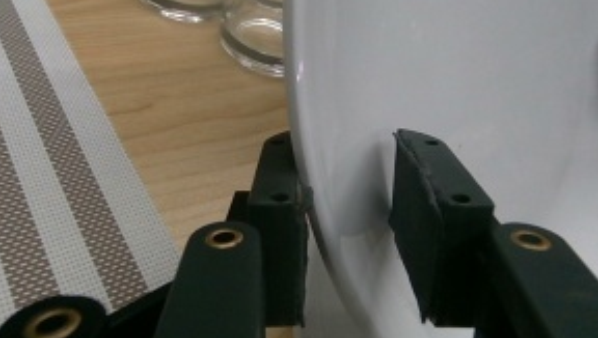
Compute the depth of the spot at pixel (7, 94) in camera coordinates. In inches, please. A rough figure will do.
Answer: 7 inches or so.
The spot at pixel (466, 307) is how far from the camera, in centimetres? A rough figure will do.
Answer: Somewhere near 8 centimetres.
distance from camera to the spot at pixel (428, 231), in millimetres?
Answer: Somewhere near 78 millimetres.
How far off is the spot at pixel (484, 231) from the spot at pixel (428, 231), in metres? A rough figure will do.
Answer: Estimated: 0.01 metres.
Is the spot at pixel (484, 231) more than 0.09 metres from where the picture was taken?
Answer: no
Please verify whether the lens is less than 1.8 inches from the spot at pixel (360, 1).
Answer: no
